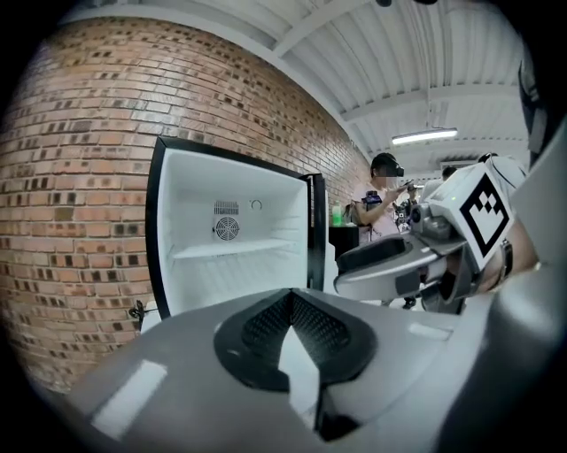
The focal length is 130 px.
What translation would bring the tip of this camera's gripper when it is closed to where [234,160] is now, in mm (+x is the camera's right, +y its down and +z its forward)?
(-121, -189, 152)

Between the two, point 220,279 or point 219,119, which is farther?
point 219,119

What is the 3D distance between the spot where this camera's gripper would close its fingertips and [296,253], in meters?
0.34

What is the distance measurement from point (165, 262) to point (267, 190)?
36.4 cm

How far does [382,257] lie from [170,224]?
43.5cm

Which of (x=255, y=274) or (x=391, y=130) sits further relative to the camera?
(x=391, y=130)

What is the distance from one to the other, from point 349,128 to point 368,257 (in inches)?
101.97

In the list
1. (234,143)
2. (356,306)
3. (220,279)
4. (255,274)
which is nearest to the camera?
(356,306)

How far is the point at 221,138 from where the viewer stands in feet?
1.88

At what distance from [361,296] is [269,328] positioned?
8.6cm

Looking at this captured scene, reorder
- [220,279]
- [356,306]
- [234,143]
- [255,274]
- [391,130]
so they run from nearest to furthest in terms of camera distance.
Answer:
[356,306], [220,279], [255,274], [234,143], [391,130]

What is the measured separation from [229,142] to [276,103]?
1.902 feet

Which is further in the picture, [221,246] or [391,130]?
[391,130]

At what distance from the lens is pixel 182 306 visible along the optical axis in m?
0.32

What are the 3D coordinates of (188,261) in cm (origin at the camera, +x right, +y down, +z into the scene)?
(-31.5, 12.2, 36.2)

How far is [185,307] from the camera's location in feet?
1.09

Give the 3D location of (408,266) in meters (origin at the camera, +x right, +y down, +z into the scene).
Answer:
(0.102, 0.037, 0.087)

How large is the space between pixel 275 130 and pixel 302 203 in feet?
2.35

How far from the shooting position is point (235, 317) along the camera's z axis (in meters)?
0.06

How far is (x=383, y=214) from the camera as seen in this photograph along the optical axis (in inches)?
36.58

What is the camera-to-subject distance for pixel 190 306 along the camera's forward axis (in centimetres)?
34.5

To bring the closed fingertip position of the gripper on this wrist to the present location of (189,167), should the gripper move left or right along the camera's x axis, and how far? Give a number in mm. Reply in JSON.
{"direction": "left", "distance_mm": 221}

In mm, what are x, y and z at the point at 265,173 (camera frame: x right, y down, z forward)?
(-55, -126, 325)

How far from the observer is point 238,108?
62.0 cm

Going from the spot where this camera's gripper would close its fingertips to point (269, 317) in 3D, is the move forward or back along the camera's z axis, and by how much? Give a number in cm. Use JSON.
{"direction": "back", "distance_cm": 3.2}

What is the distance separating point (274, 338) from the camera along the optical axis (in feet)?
0.27

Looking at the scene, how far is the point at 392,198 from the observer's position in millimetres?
830
